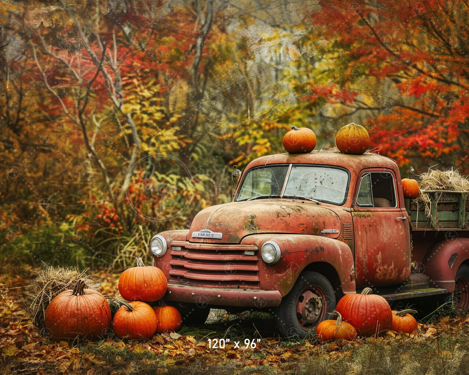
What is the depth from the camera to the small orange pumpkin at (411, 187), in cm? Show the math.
Edge pixels: (410, 178), (410, 198)
Actual size across the view ≈ 28.3 cm
Size in pixels = 198 - 178 = 20 px
Focal length ≈ 510 px
Distance = focal length * actual size / size in pixels = 510 * 28.3 / 20 = 721.6 cm
